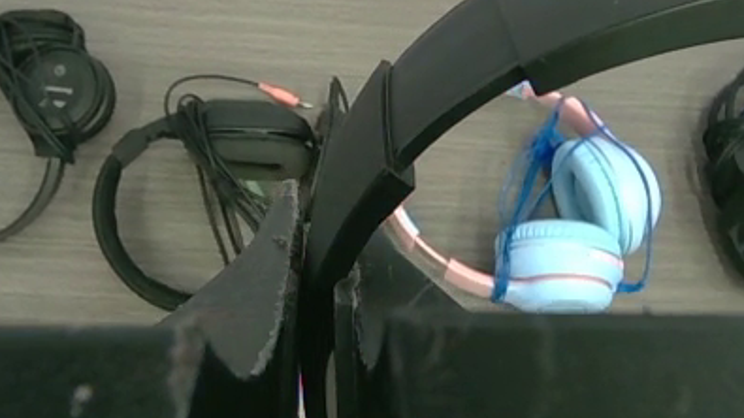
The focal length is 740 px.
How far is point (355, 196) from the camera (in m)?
0.092
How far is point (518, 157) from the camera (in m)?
0.594
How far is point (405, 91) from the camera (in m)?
0.092
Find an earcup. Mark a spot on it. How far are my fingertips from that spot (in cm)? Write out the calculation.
Where the fingertips would meet: at (326, 205), depth ≈ 14.9 cm
Earcup: at (607, 185), depth ≈ 51.7 cm
Forward = object depth − fingertip depth = 51.7 − 14.9 = 36.8 cm
Right of the fingertips ≈ 18.9 cm
Down from the fingertips ≈ 3.1 cm
Total distance = √(forward² + right² + down²) = √(36.8² + 18.9² + 3.1²) = 41.5 cm
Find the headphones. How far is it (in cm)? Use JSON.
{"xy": [59, 87], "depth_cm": 51.3}
